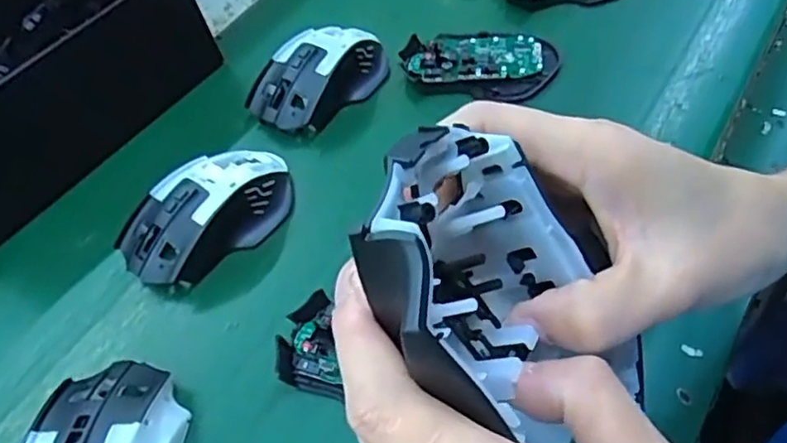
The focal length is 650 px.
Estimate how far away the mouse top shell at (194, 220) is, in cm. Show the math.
Edges: (125, 265), (285, 163)
Real size: about 12.1 cm
Size in pixels = sqrt((285 - 125)^2 + (265 - 163)^2) = 190 px
Depth = focal length * real size / size in pixels = 650 * 12.1 / 190 = 41.4 cm
